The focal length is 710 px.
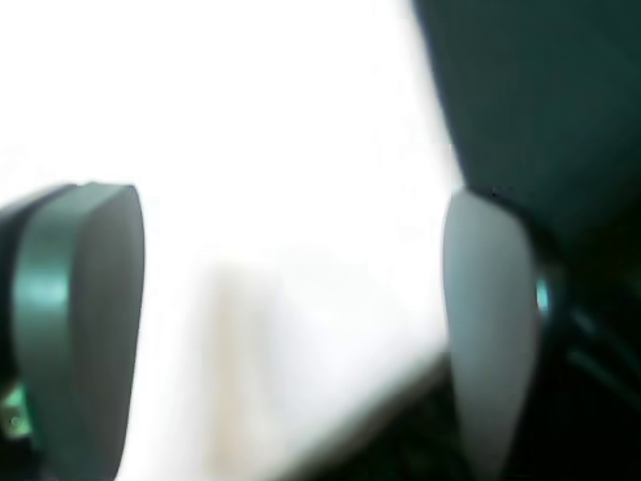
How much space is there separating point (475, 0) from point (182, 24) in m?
0.064

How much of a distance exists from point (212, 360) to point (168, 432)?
0.072ft

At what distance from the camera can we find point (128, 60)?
0.166 m

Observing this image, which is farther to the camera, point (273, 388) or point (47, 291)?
point (273, 388)

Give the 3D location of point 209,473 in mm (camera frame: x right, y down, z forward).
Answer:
(-26, 55, 164)

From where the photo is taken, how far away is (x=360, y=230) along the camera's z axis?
15.0 centimetres

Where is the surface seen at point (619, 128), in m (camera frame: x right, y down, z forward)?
(0.055, -0.021, 0.136)

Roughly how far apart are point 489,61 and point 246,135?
53 millimetres

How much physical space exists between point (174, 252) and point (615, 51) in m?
0.100

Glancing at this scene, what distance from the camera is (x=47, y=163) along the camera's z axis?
0.175 metres

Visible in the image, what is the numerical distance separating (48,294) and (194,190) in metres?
0.086

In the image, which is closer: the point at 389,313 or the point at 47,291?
the point at 47,291

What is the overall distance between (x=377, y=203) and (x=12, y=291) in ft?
0.280

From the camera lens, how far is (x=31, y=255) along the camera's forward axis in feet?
0.260

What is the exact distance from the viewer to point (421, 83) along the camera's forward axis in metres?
0.145

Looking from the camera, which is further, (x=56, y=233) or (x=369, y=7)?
(x=369, y=7)

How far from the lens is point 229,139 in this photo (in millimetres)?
159

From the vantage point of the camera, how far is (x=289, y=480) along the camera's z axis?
0.159 m

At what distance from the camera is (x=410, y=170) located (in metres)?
0.146

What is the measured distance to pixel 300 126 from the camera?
0.153 metres

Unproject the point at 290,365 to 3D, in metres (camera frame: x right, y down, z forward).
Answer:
(-0.007, 0.028, 0.156)
